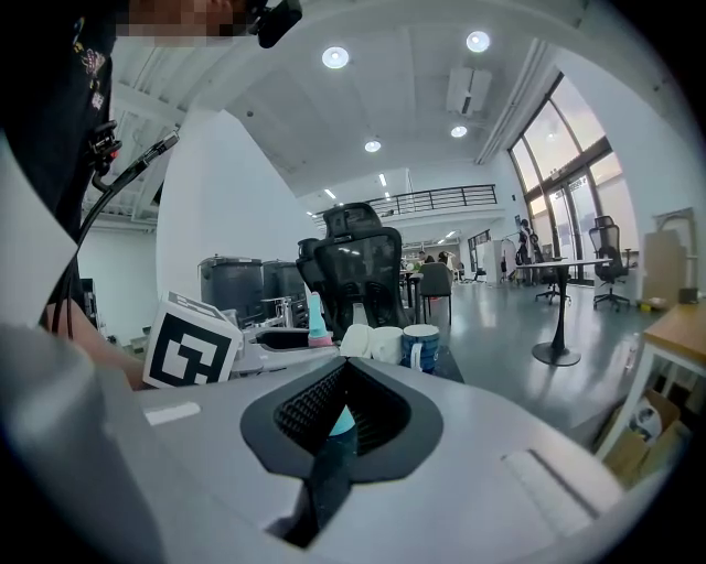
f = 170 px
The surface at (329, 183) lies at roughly 646.7 centimetres from the camera.
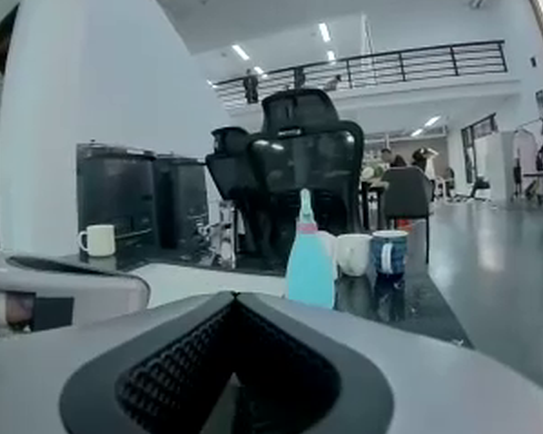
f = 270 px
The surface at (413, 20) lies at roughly 502.5 centimetres from the camera.
